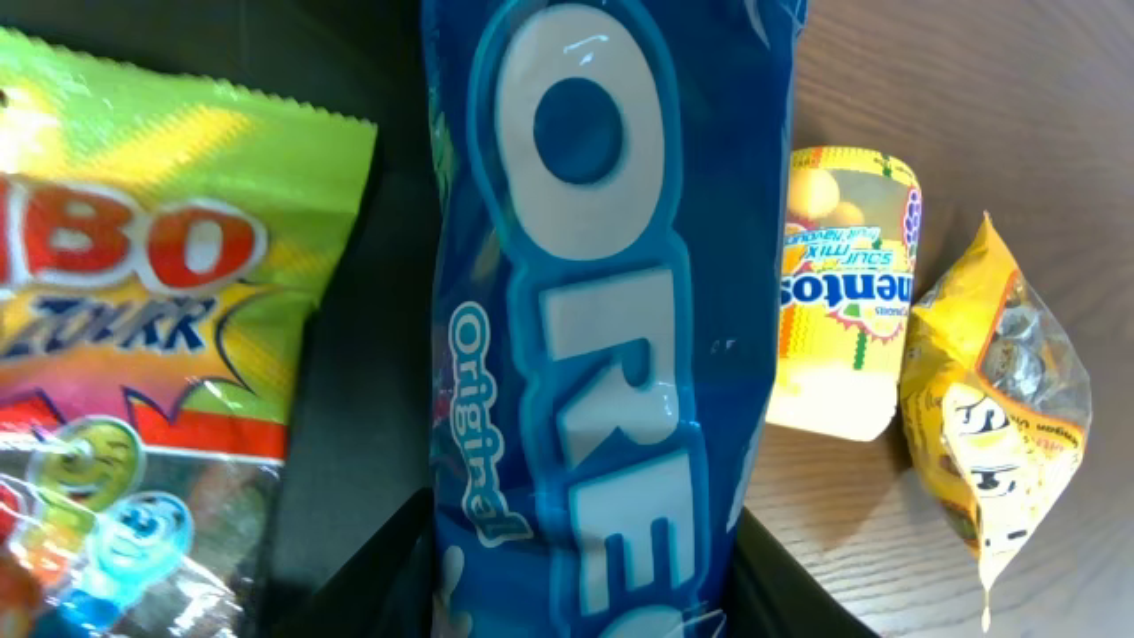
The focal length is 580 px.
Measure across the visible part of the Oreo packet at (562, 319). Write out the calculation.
Physical size ≈ 4.3 cm
Edges: (434, 319), (776, 319)
Apparent size = 776 - 434 = 342 px
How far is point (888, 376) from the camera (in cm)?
17.9
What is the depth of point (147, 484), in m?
0.119
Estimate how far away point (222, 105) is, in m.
0.113
